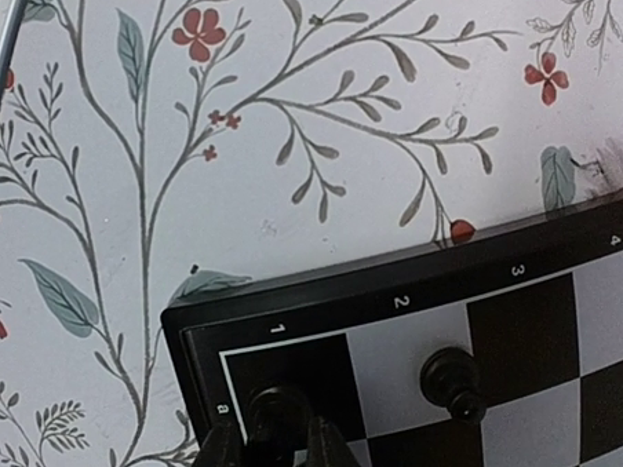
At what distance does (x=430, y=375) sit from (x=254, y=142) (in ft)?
0.26

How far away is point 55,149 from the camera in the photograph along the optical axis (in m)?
0.13

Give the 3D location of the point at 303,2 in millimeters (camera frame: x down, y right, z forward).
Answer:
(-66, -1, 124)

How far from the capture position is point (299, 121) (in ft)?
0.42

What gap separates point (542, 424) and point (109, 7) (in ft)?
0.59

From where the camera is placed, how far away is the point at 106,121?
0.13 metres

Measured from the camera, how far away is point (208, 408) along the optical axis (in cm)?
12.0

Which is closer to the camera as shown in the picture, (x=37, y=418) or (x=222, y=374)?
(x=222, y=374)

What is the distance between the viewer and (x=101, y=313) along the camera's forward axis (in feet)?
0.44

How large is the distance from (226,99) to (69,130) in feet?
0.17

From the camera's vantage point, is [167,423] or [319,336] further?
[167,423]

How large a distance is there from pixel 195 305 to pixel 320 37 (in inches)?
3.19

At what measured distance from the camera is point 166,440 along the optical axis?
0.456ft

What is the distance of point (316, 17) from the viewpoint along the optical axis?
124 millimetres

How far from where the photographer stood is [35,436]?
0.463 feet

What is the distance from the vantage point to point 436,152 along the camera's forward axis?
127 mm

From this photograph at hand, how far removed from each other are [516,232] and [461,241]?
0.01 metres

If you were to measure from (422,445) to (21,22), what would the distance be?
0.18m

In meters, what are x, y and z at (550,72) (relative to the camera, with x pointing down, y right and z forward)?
(-0.047, 0.073, 0.124)

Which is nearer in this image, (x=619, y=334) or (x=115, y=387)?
(x=619, y=334)

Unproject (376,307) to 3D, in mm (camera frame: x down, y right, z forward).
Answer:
(18, 16, 116)
